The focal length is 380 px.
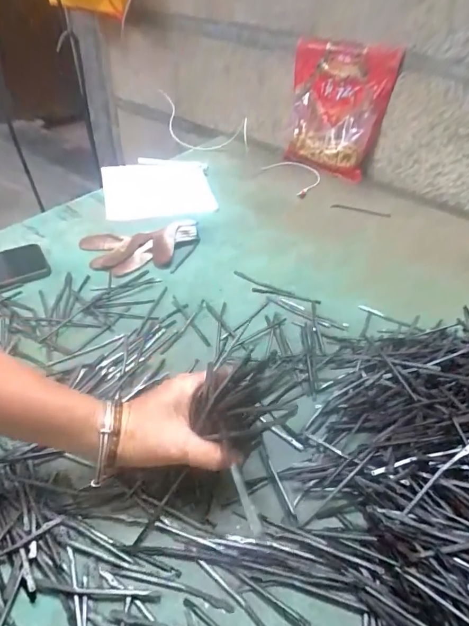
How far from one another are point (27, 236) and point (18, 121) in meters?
1.73

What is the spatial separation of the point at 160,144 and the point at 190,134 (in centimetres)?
19.9

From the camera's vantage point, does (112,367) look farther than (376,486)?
Yes

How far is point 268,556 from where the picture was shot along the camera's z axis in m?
0.30

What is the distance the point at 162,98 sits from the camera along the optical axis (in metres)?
1.07

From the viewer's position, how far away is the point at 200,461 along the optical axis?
0.29 m

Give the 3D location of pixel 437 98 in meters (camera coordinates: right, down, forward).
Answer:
(0.371, -0.391, 0.690)

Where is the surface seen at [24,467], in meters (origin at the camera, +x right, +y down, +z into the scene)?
(-0.186, 0.137, 0.336)

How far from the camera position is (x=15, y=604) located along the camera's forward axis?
10.72 inches

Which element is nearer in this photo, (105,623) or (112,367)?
(105,623)

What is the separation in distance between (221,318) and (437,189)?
0.57m

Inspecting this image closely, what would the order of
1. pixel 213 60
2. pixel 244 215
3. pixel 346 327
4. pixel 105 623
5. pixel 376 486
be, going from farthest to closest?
pixel 213 60
pixel 244 215
pixel 346 327
pixel 376 486
pixel 105 623

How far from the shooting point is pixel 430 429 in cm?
35.2

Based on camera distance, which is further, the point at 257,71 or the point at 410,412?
the point at 257,71

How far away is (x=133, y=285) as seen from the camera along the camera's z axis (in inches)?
21.06

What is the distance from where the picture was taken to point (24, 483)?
1.045 feet

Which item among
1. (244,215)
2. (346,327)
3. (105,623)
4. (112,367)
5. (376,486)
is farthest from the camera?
(244,215)

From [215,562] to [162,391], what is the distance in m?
0.14

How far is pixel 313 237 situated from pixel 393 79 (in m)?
0.37

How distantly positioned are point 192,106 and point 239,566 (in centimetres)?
108.6

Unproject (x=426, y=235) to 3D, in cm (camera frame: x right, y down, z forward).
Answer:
(34.5, -13.8, 67.9)

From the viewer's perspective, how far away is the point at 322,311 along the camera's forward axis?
51.6cm

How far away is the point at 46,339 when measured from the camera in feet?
1.49
